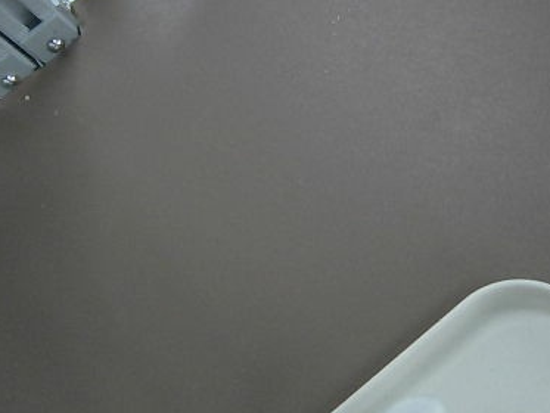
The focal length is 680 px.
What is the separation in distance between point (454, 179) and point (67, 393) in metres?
0.210

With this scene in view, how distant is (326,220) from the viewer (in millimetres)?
325

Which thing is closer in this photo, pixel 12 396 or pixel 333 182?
pixel 333 182

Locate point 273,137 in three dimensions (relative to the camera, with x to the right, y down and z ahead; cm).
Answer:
(-0.1, -3.5, 35.0)

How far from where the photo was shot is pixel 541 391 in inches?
10.46

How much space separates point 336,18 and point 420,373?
0.190 meters

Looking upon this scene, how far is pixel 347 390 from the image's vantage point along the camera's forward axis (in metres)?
0.295

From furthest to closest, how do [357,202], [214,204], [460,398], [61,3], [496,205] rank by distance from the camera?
[61,3], [214,204], [357,202], [496,205], [460,398]

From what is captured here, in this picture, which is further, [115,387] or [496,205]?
[115,387]

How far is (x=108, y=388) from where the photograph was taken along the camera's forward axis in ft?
1.098

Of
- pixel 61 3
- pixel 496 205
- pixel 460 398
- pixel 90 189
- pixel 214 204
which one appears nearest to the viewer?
pixel 460 398

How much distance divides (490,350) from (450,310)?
0.023 metres

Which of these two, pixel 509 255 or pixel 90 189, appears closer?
pixel 509 255

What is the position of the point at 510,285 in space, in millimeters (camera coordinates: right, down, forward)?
(97, 33, 274)

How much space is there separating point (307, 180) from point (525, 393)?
0.456 feet

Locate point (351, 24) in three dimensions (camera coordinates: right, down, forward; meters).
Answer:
(0.041, -0.097, 0.357)

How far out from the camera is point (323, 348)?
0.305 metres

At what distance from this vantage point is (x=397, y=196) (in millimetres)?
316

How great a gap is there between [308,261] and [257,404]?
0.067m

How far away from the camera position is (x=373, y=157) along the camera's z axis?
327mm

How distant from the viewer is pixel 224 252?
33.7 cm

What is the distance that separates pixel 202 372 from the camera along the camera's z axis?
0.321m

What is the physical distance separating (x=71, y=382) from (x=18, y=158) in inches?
5.26
